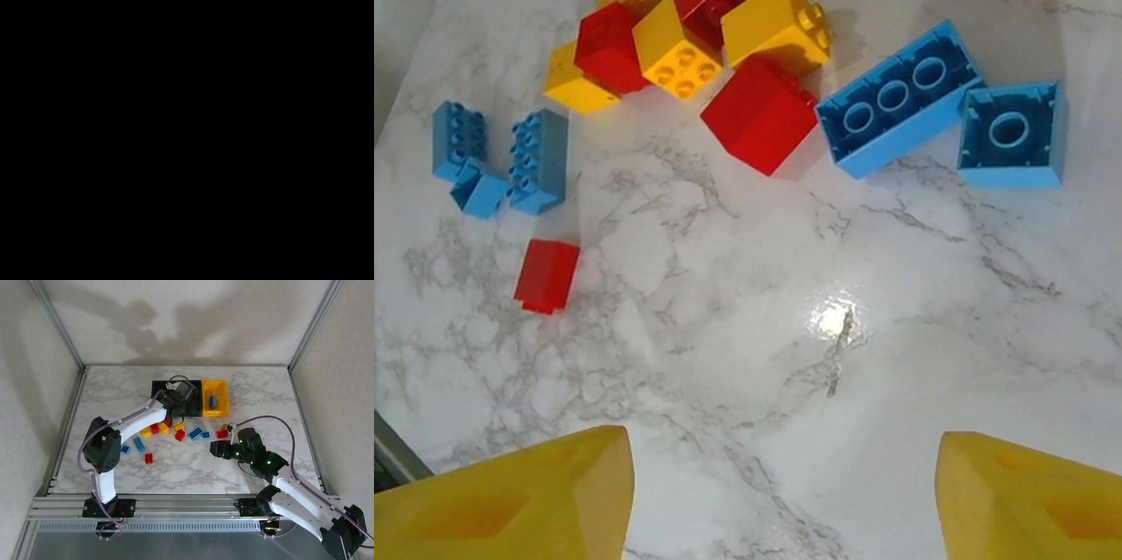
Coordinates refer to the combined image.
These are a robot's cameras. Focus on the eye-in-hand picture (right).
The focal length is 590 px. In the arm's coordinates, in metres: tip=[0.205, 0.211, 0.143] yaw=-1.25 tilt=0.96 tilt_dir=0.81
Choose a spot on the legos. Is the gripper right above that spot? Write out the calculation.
Legos: pixel (753, 64)
Going straight down, the gripper lands at: (1008, 464)
Error right in the image ≈ -0.079 m
Error up in the image ≈ 0.168 m
Image right, in the arm's axes = (cos(yaw), sin(yaw)) = (cos(-1.25), sin(-1.25)) = (0.315, -0.949)
Image up, in the arm's axes = (-sin(yaw), cos(yaw)) = (0.949, 0.315)
Move = error right × image right + error up × image up = -0.079 × (0.315, -0.949) + 0.168 × (0.949, 0.315) = (0.135, 0.128) m
Goal = tip + move = (0.205, 0.211) + (0.135, 0.128) = (0.340, 0.339) m
Length of the move = √(0.135² + 0.128²) = 0.186 m
Lined up (within 0.02 m)? 0.186 ≥ 0.02, so no
